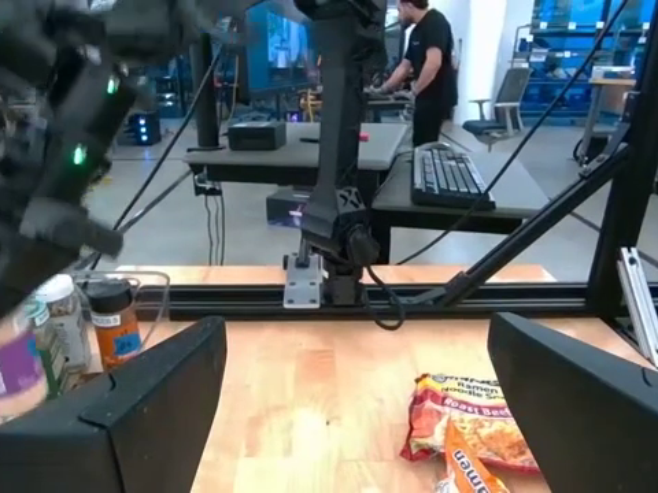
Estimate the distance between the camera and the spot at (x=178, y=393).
About 7.8 cm
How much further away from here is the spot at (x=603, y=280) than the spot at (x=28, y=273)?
About 30.6 cm
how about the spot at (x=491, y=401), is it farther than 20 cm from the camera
Yes
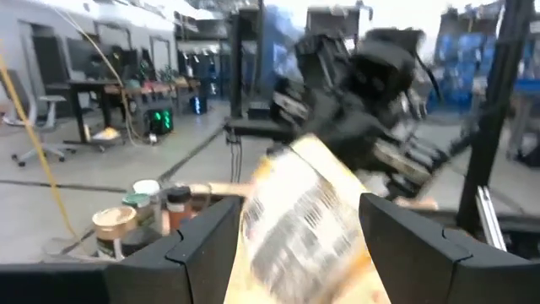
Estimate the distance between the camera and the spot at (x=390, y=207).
About 9.0 cm
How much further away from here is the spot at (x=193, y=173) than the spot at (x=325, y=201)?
About 288.9 cm
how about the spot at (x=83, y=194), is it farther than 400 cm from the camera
No
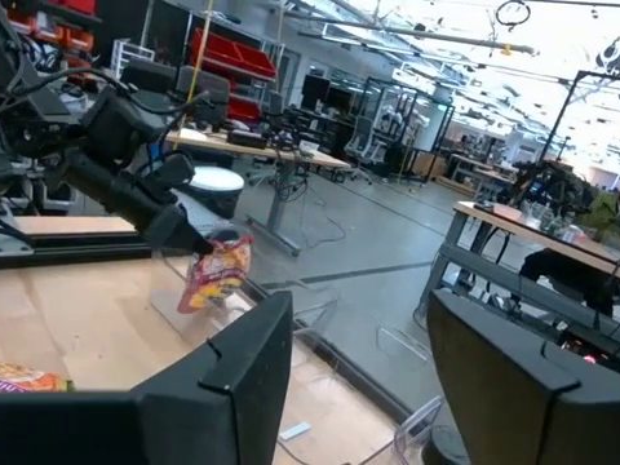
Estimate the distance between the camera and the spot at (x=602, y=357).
About 197.1 cm
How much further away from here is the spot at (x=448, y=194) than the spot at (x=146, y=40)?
About 110.8 cm
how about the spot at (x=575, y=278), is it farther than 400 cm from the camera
No
